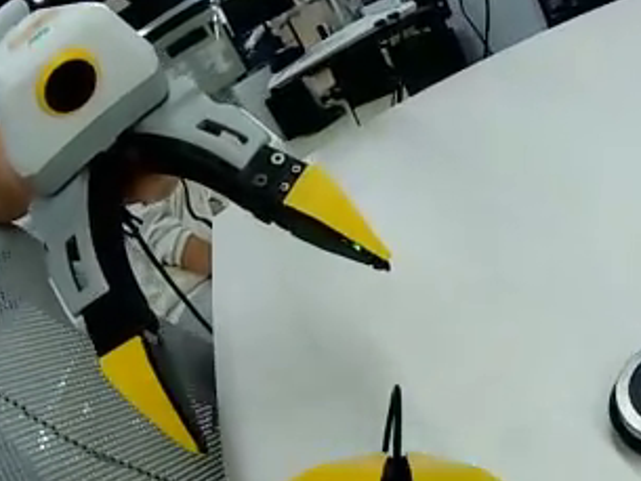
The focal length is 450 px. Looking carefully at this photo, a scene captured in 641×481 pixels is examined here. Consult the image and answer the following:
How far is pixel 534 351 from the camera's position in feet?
0.570

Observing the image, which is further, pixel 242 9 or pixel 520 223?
pixel 242 9

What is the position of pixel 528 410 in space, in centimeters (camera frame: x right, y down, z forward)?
(8.0, 6.8, 15.3)

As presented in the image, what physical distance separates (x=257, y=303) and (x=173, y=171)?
163 mm

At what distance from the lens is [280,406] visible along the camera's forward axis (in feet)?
0.761

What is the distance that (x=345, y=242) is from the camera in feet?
0.543

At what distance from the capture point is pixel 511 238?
24.4 centimetres

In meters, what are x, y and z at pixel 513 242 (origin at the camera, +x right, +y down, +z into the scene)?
(0.111, 0.001, 0.240)

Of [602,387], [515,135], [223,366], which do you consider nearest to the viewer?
[602,387]

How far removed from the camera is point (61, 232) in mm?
167

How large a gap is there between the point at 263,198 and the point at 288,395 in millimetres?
121

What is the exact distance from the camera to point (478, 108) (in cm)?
43.8

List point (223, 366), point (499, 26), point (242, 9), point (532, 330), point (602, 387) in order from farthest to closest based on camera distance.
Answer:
point (242, 9) > point (499, 26) > point (223, 366) > point (532, 330) > point (602, 387)

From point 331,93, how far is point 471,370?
356.7 cm

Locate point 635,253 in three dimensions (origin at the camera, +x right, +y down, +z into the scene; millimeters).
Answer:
(155, 6, 181)

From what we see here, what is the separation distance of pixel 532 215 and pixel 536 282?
0.201 feet

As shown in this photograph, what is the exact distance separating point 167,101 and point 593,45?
51.5cm

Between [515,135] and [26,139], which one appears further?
[515,135]

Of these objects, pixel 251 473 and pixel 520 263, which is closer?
pixel 251 473

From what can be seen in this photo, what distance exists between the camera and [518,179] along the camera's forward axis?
29.2 centimetres

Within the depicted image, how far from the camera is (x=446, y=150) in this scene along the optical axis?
39.0cm

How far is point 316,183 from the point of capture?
0.171 m

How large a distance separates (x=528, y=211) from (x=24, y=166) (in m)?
0.271
